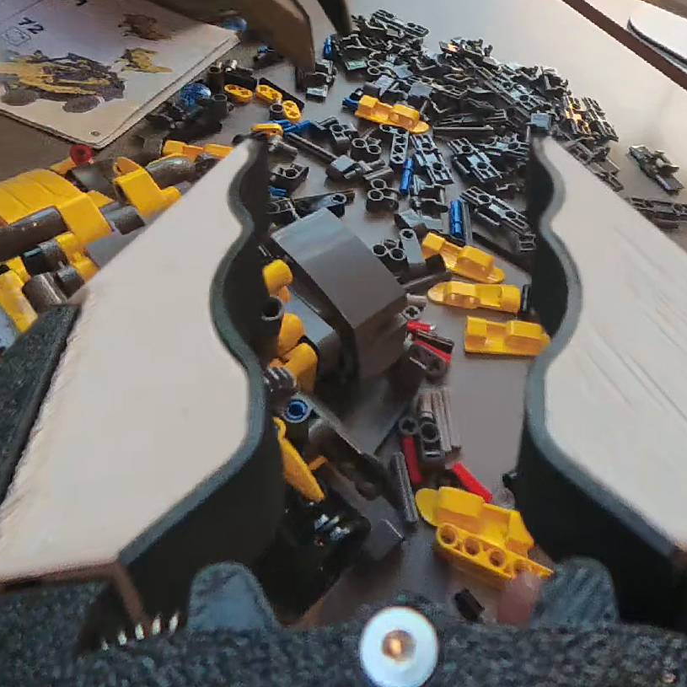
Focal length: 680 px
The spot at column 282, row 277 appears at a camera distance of 18 centimeters.
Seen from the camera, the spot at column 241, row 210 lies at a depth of 11 centimeters.
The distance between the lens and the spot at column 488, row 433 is 25 centimeters.
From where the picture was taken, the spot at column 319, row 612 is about 22 centimeters away.
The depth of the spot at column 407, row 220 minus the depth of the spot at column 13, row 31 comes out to -5 centimeters.
